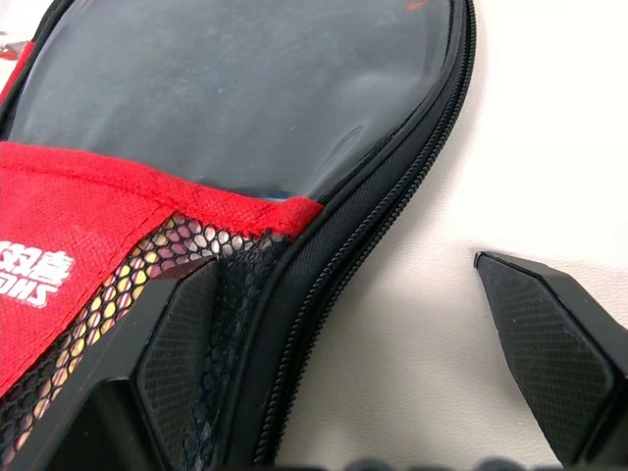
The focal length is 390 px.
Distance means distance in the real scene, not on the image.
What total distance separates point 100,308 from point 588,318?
0.106 metres

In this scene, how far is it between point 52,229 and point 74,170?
0.84 inches

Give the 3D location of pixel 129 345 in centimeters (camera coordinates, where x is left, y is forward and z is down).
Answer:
(2.9, 6.2, 1.8)

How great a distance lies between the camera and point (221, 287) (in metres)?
0.094

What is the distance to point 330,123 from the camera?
11.1cm

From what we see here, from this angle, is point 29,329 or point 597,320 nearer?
point 597,320

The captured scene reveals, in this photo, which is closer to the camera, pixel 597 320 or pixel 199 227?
pixel 597 320

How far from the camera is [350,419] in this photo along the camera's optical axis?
0.309 feet

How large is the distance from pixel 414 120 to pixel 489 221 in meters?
0.035

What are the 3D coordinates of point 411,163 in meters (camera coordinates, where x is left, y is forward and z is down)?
(-0.026, 0.097, -0.018)

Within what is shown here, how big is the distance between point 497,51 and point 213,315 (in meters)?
0.121

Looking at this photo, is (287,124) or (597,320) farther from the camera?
(287,124)

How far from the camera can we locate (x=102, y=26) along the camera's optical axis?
0.517 ft

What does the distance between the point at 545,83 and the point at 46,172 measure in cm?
16.4

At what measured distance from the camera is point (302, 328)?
86 millimetres

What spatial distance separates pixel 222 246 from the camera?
0.099 metres

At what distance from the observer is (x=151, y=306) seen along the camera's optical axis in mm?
69

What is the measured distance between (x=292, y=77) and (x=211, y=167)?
3.9 centimetres

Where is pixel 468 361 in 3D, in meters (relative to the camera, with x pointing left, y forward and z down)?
(-0.039, 0.095, 0.031)

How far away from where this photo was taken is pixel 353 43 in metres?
0.121

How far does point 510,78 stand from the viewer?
121mm
